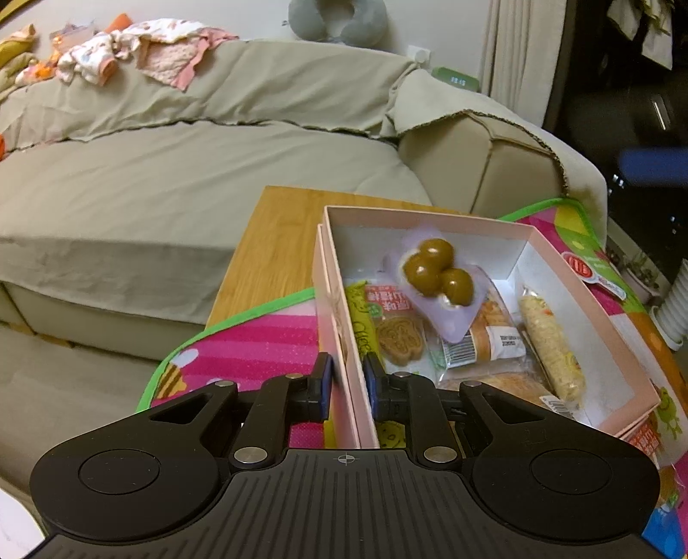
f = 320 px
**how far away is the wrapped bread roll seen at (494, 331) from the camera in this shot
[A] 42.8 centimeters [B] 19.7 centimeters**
B

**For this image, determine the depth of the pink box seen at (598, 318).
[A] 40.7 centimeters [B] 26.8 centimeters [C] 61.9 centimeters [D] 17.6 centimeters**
D

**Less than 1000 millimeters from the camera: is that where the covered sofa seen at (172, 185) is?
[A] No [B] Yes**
B

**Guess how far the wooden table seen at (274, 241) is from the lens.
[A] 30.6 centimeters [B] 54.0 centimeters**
A

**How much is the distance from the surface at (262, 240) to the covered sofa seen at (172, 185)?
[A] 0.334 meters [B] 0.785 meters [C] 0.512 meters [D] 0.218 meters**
A

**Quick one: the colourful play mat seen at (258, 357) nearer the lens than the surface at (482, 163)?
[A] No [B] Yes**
B

